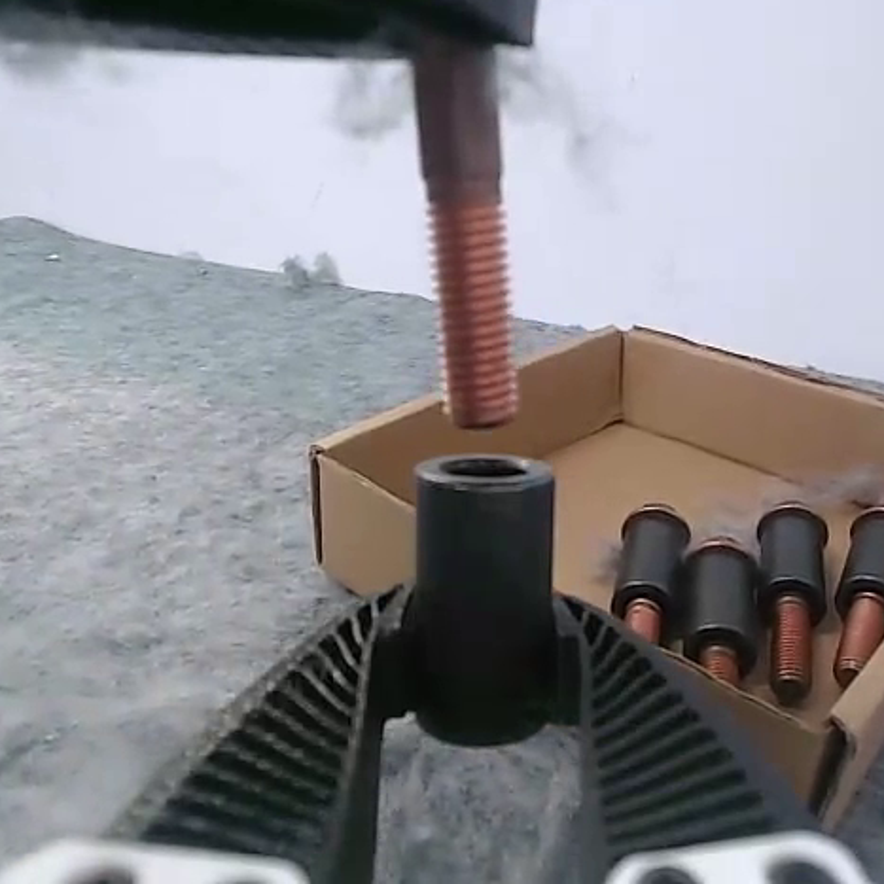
Give your best guess for how wide the smooth black cylindrical sleeve is.

Just about 2 cm.

what is distance of the smooth black cylindrical sleeve to the camera

Approximately 11 cm.

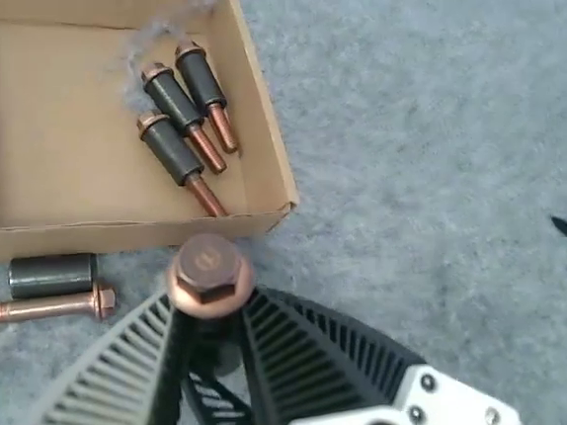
Give your best guess for how wide the loose sleeve is.

Just about 2 cm.

what is distance of the loose bolt at (19, 311) to the camera

Approximately 20 cm.

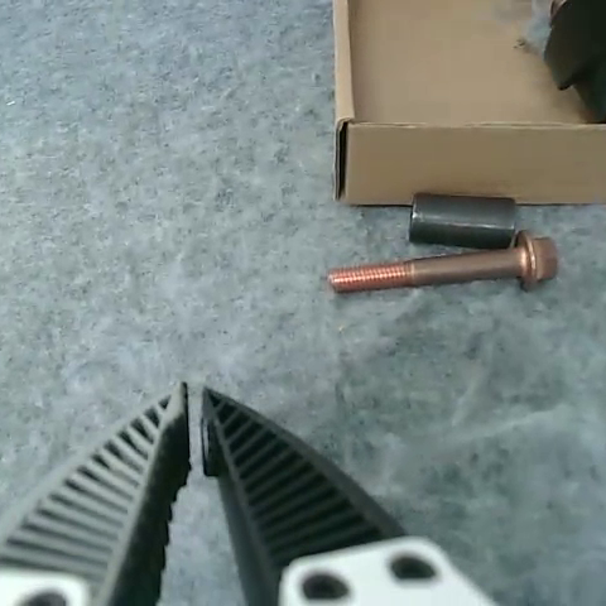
Give your best guess for how wide the sleeve is.

Just about 2 cm.

what is distance of the sleeve to the camera

Approximately 20 cm.

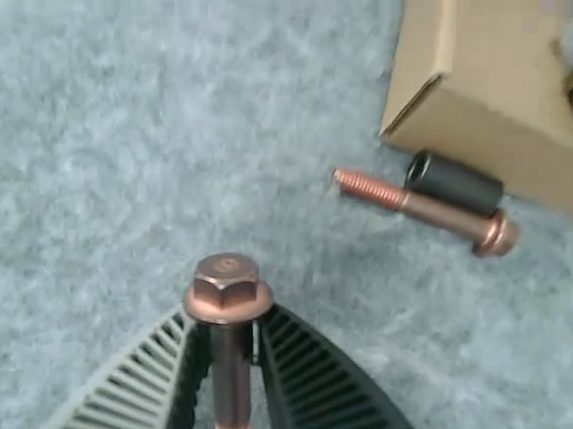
what is distance of the loose sleeve to the camera

Approximately 18 cm.

